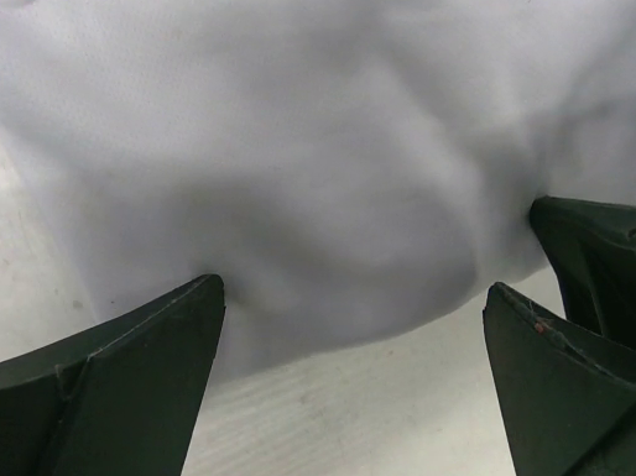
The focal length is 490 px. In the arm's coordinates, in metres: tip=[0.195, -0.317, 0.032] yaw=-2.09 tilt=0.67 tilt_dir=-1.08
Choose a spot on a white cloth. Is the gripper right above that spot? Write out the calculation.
White cloth: pixel (327, 120)
Going straight down, the gripper lands at: (332, 268)
Error right in the picture: about -0.001 m
Error up in the picture: about 0.049 m
Picture right, in the arm's axes = (cos(yaw), sin(yaw)) = (cos(-2.09), sin(-2.09)) = (-0.496, -0.868)
Picture up, in the arm's axes = (-sin(yaw), cos(yaw)) = (0.868, -0.496)
Move = error right * picture right + error up * picture up = -0.001 * (-0.496, -0.868) + 0.049 * (0.868, -0.496) = (0.043, -0.023) m
Goal = tip + move = (0.195, -0.317) + (0.043, -0.023) = (0.238, -0.340) m
Length of the move = sqrt(0.043^2 + (-0.023)^2) = 0.049 m
Lined up (within 0.02 m)? 0.049 >= 0.02, so no
